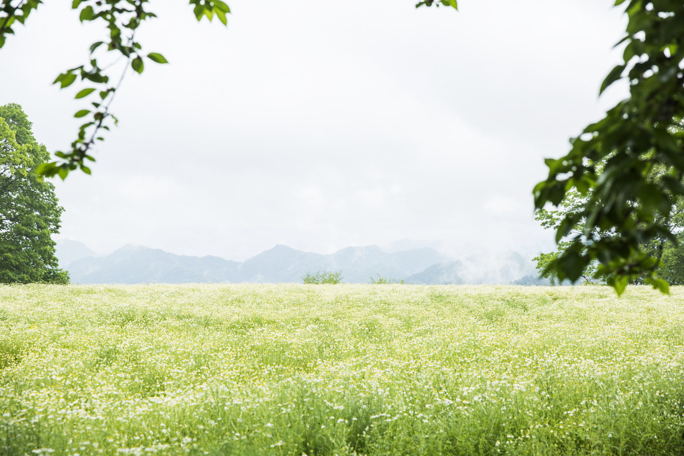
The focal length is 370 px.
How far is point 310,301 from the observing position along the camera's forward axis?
18875mm

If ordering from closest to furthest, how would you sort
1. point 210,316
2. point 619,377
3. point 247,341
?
point 619,377 → point 247,341 → point 210,316

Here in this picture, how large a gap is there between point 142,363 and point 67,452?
4.96m

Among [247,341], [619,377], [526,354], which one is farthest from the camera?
[247,341]

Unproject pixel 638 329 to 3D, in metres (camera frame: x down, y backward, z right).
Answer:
(3.02, -11.03, 8.80)

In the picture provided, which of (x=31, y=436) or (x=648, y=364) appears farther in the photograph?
(x=648, y=364)

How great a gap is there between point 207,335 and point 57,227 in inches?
1208

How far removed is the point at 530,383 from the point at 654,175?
4.78m

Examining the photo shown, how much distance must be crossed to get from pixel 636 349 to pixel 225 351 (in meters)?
9.92

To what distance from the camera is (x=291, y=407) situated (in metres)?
5.23

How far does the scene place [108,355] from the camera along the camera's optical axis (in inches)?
358

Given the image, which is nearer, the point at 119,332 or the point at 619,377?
the point at 619,377

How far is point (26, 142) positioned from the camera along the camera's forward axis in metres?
33.4

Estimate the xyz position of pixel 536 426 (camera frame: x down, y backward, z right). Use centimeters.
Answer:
(259, -483, 253)

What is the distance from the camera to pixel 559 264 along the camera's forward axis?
6.01ft

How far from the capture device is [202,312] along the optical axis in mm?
14914

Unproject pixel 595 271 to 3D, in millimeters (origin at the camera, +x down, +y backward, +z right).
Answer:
(258, -2207, 1503)

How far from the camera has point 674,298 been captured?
1881 centimetres

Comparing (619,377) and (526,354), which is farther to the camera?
(526,354)

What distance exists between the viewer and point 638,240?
1725 mm

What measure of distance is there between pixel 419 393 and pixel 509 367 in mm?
2629

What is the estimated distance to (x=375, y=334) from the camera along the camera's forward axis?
1148 centimetres

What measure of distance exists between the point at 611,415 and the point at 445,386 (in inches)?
91.7
